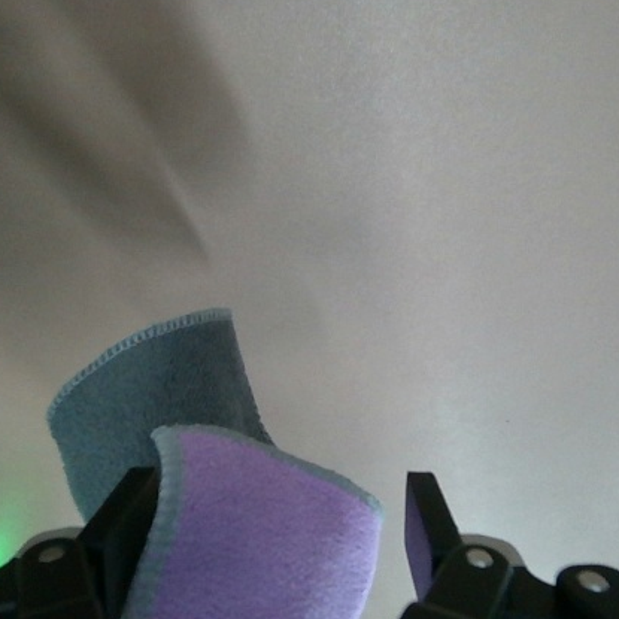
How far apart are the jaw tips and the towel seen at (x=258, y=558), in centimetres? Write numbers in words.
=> Three centimetres.
